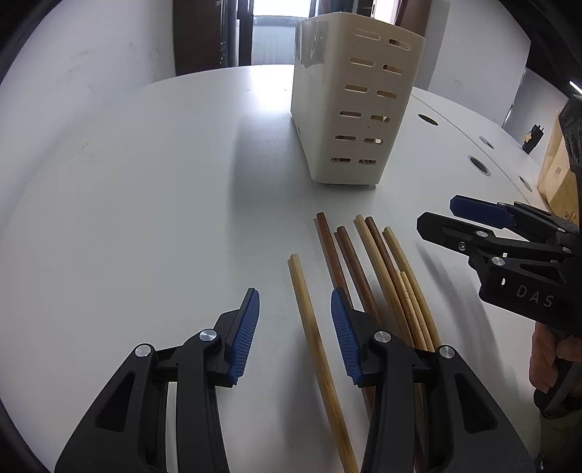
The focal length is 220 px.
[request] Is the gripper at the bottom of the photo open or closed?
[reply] The gripper is open, with its black fingers apart.
[request] Estimate how far from the lens the cream slotted utensil holder at <349, 102> is.
[reply] 5.8 in
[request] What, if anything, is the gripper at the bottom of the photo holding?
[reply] It isn't holding anything; a light wooden stick lies between its fingers but isn't gripped.
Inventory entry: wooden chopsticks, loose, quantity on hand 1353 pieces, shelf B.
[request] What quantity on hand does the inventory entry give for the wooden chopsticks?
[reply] 1353 pieces
[request] Give me the depth of the white table at <145, 203>.
[reply] 7.4 in
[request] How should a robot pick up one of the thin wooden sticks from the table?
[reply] Grip gently around its middle
